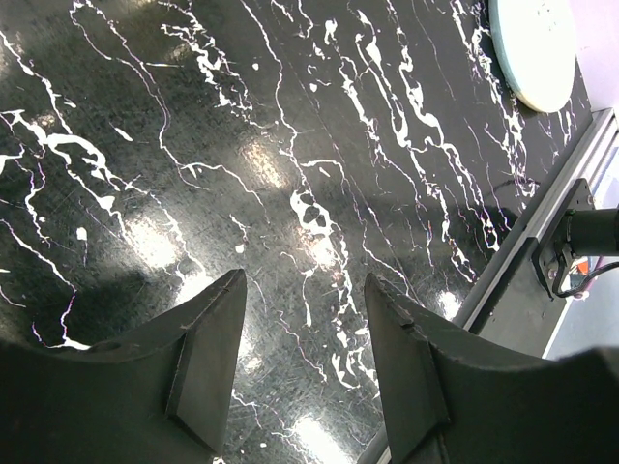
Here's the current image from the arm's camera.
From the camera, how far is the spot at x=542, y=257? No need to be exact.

I'd say 47 cm.

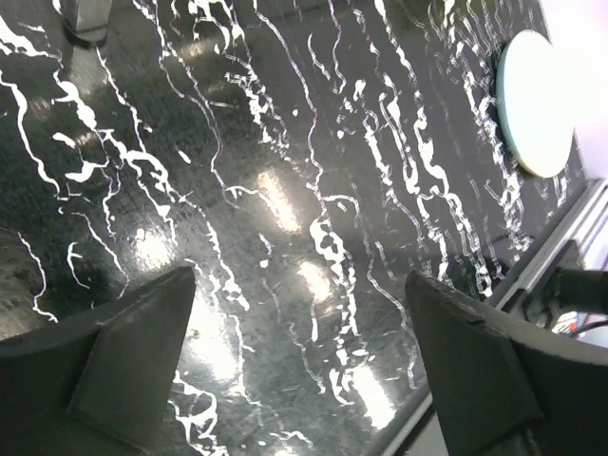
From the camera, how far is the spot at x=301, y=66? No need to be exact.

I'd say 31 cm.

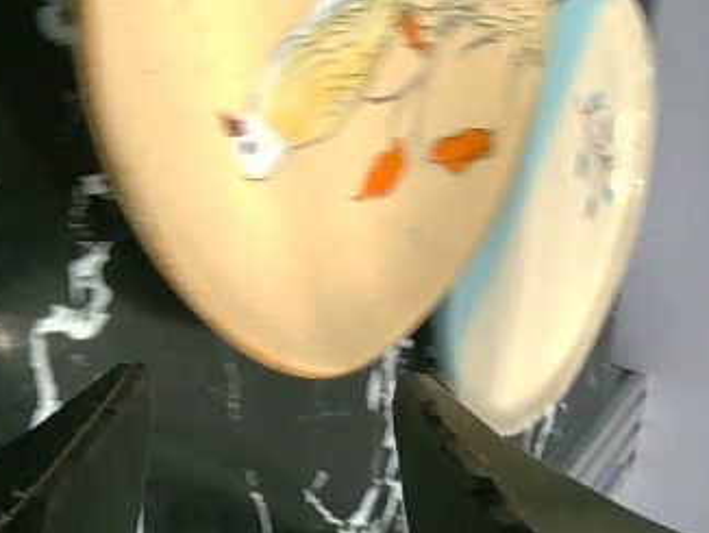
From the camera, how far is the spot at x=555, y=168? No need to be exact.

I'd say 39 cm.

